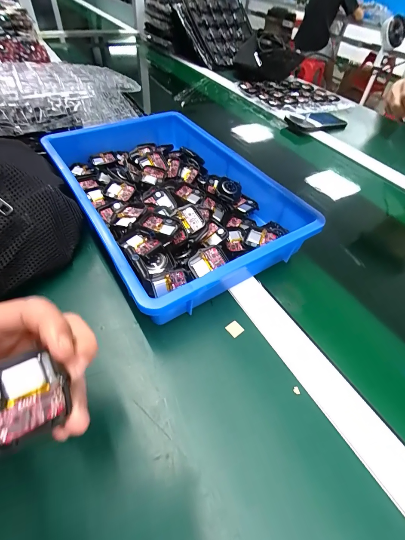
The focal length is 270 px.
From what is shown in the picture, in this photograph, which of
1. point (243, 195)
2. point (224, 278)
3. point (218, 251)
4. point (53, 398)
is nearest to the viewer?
point (53, 398)

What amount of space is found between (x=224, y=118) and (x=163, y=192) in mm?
1227

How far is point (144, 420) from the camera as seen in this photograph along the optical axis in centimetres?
23.7

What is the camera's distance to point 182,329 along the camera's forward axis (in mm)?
293

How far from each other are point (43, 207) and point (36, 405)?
23.6 centimetres

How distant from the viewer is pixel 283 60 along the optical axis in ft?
2.967

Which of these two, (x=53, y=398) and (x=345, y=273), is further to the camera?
(x=345, y=273)

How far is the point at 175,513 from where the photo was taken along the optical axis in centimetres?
22.6

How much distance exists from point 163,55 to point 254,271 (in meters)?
1.120

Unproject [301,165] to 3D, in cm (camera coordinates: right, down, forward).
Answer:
(46.3, -48.7, 124.8)

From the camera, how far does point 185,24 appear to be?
940 millimetres

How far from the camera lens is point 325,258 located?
1.079 meters

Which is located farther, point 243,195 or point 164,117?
point 164,117

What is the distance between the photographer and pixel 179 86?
3.575 ft

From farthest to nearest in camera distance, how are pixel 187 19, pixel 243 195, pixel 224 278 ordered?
pixel 187 19 > pixel 243 195 > pixel 224 278

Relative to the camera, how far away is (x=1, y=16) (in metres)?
0.695

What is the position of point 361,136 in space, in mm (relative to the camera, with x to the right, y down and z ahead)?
(544, -455, 914)

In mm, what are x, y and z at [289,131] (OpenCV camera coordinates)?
(228, -360, 696)

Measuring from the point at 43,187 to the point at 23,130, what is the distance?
20.6cm

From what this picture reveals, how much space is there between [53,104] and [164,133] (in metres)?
0.188

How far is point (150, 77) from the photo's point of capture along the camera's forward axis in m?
1.127

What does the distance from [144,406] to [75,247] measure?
0.698ft

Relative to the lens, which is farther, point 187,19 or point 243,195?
point 187,19
